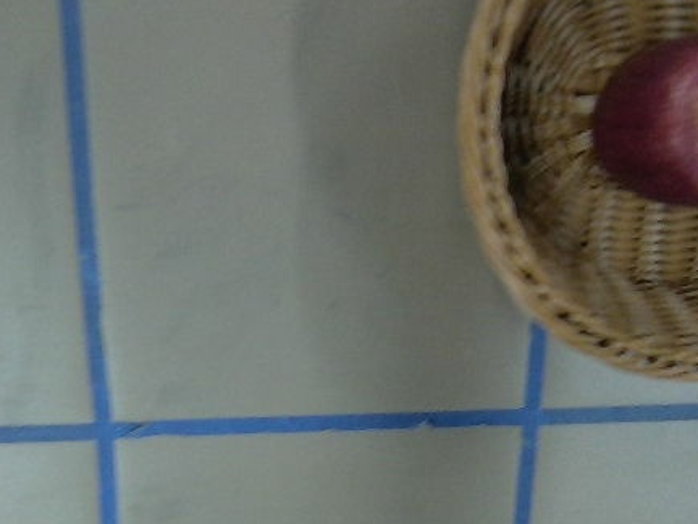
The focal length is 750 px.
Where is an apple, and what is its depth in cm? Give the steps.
Location: (676, 117)
Edges: (676, 39), (676, 204)
Apparent size = 204 - 39 = 165 px
Actual size ~ 7.1 cm
Distance from the camera = focal length * actual size / apparent size = 750 * 7.1 / 165 = 32.3 cm
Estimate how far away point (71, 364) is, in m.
0.391
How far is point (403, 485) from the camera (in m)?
0.424
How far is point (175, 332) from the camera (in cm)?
39.0
